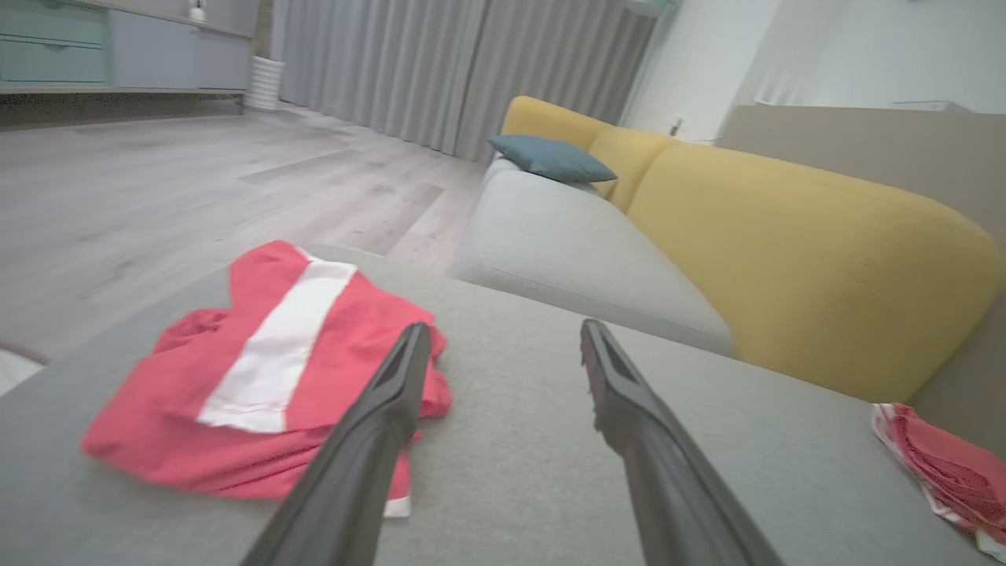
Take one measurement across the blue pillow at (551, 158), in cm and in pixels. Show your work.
Physical size ~ 63.5 cm
Edge pixels: (490, 139), (615, 178)
Size in pixels = sqrt((615 - 490)**2 + (178 - 139)**2) = 131 px
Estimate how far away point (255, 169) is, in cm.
169.1
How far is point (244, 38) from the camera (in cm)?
232.7
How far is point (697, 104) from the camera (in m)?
2.005
